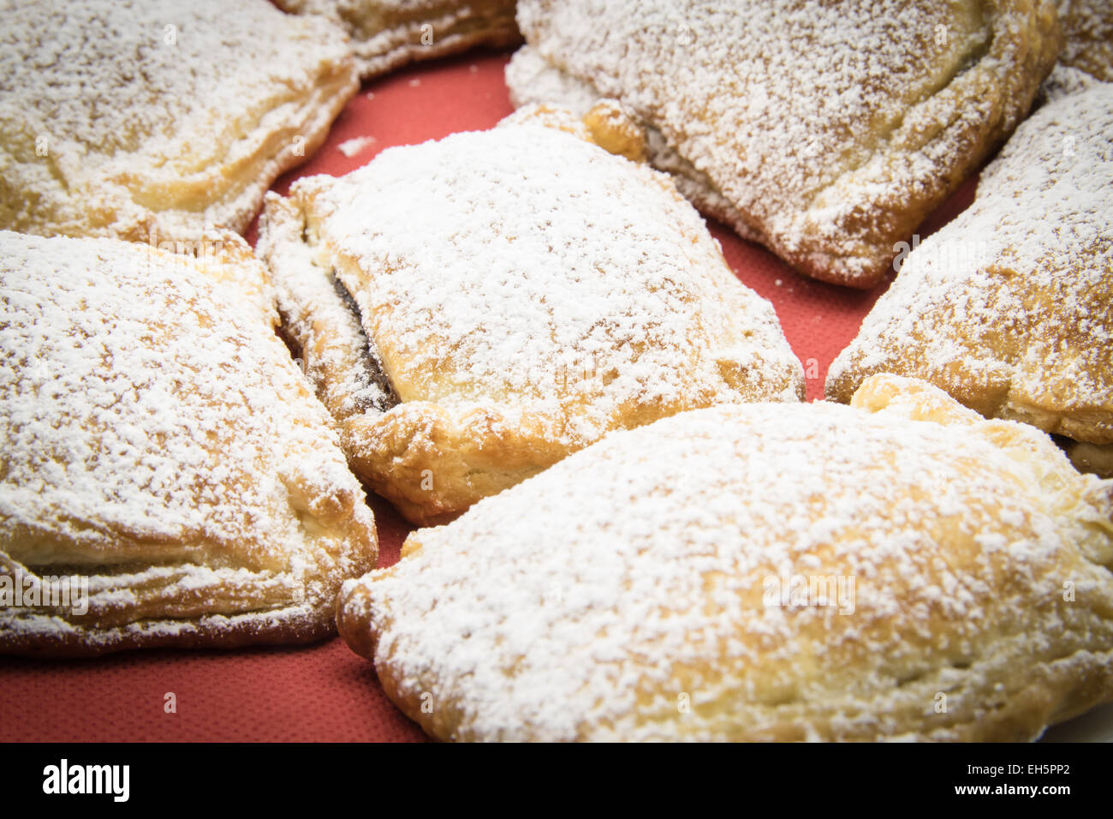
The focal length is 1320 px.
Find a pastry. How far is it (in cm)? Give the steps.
Pixel: (508, 308)
Opposite edges: (281, 300), (775, 318)
Span in pixels = sqrt((775 - 281)^2 + (318 - 300)^2) = 494 px
Actual span ≈ 8.5 cm
Depth = focal length * actual span / span in pixels = 1320 * 8.5 / 494 = 22.7 cm
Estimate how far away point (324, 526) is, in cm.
20.9
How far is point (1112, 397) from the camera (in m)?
0.20
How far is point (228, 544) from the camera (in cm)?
19.8
